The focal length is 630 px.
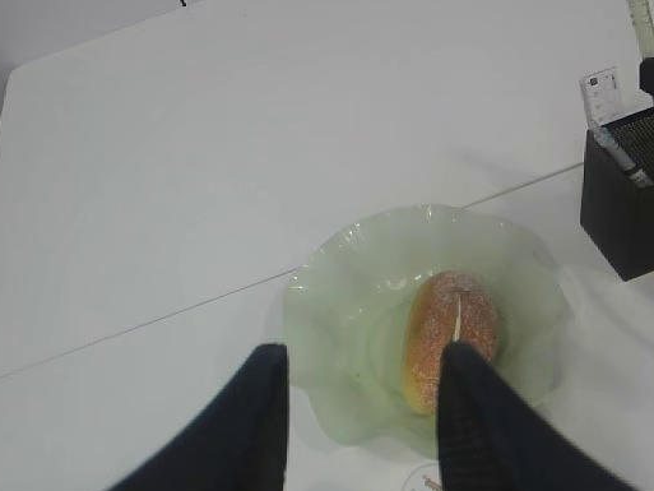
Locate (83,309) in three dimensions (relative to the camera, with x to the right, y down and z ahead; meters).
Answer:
(-0.243, 0.063, 0.643)

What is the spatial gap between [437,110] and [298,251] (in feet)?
0.767

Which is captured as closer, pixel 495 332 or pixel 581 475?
pixel 581 475

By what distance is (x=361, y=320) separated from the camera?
538 millimetres

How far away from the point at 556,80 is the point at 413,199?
0.221 meters

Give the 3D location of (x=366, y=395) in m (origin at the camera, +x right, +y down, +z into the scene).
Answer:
(0.031, 0.118, 0.495)

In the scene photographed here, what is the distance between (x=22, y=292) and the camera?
682 mm

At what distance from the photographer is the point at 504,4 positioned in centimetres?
79.4

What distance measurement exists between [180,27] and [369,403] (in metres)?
0.715

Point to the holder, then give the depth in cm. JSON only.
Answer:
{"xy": [645, 208], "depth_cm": 43.8}

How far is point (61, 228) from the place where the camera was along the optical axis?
0.734 meters

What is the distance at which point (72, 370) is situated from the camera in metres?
0.596

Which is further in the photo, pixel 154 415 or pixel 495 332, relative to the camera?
pixel 154 415

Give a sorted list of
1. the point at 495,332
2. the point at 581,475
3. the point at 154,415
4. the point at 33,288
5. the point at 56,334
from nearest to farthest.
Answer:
the point at 581,475 → the point at 495,332 → the point at 154,415 → the point at 56,334 → the point at 33,288

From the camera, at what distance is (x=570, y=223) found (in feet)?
1.814

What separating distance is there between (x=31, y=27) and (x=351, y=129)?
590 mm

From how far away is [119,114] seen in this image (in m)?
0.858

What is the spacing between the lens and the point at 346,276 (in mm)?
538
